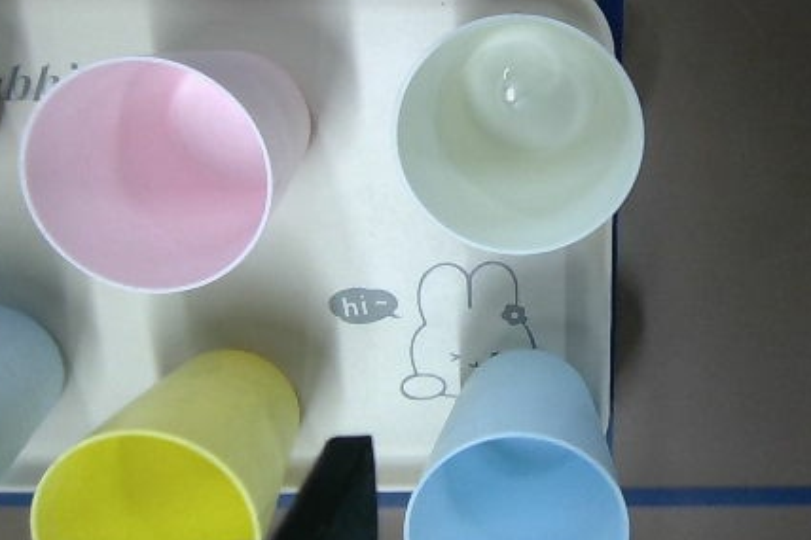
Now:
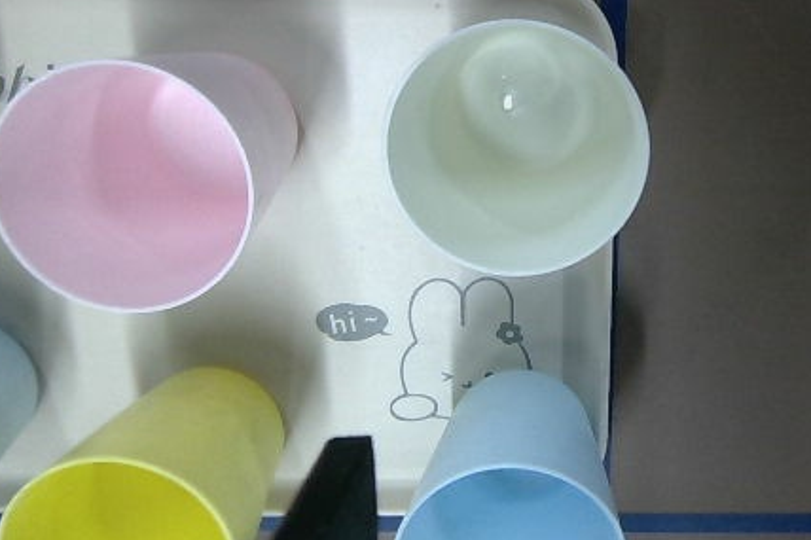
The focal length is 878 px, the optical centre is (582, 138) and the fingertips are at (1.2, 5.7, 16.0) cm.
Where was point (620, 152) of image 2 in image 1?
[618, 140]
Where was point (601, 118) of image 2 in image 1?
[599, 108]
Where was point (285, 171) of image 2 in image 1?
[299, 161]
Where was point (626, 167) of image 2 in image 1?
[622, 154]
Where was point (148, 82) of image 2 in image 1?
[170, 77]
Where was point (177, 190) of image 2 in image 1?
[196, 179]
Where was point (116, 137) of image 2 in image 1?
[139, 130]
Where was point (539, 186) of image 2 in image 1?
[540, 173]
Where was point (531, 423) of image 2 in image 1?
[536, 398]
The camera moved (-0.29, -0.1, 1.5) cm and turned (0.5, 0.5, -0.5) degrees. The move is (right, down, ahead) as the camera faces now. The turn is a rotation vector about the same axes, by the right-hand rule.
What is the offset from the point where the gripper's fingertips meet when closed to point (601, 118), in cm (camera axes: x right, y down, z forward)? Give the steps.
Same point in image 1: (599, 108)
Lens distortion: small
With the camera's turn undone = (599, 108) rotated by (-0.5, -0.5, 0.5) degrees = (592, 116)
Parallax in x = 592 - 601 = -9 px, too small to triangulate
Depth by eye ≈ 33.3 cm
Right of the camera = (x - centre x) · depth / focal length = (601 - 582) · 33.3 / 878 = 0.7 cm
Down from the camera = (y - centre y) · depth / focal length = (118 - 138) · 33.3 / 878 = -0.8 cm
From the fingertips = (right, down, depth) - fingertips = (0.7, -0.8, 33.3) - (1.2, 5.7, 16.0) = (-0.5, -6.5, 17.3) cm
Would closing now pinch that exact spot? no
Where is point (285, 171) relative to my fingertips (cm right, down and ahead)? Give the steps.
Same point in image 1: (299, 161)
Lens distortion: small
With the camera's turn undone = (299, 161) rotated by (-0.5, -0.5, 0.5) degrees = (290, 166)
Parallax in x = 290 - 285 = 5 px, too small to triangulate
Depth by eye ≈ 31.9 cm
Right of the camera = (x - centre x) · depth / focal length = (285 - 582) · 31.9 / 878 = -10.8 cm
Down from the camera = (y - centre y) · depth / focal length = (171 - 138) · 31.9 / 878 = 1.2 cm
From the fingertips = (right, down, depth) - fingertips = (-10.8, 1.2, 31.9) - (1.2, 5.7, 16.0) = (-12.0, -4.5, 15.9) cm
Would closing now pinch that exact spot? no
